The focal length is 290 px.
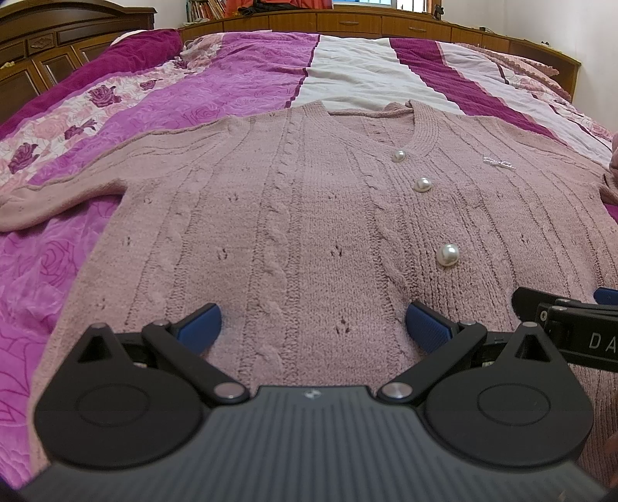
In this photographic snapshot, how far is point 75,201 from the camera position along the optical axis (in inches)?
7.91

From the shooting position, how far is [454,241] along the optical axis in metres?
0.165

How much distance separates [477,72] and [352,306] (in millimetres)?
1052

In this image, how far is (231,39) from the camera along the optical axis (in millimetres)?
1014

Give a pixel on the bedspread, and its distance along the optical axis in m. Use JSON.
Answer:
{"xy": [239, 89], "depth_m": 0.558}

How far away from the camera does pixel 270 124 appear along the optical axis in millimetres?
347

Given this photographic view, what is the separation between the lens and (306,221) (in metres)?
0.187

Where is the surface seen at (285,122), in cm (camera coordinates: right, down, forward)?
(-3.6, -14.6, 34.4)

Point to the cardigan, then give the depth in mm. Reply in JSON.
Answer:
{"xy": [293, 216], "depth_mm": 191}

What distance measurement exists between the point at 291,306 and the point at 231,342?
0.037 m

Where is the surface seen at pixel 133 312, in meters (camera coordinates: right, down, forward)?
(-0.101, 0.042, 0.135)

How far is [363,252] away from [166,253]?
0.413 feet

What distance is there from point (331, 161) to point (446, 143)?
0.145 metres

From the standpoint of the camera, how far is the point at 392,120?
0.362 meters

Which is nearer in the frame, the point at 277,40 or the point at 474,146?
the point at 474,146

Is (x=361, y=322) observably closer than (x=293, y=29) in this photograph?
Yes

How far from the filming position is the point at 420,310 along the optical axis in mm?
122

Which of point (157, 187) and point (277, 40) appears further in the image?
point (277, 40)

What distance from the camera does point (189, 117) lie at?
1.296 ft
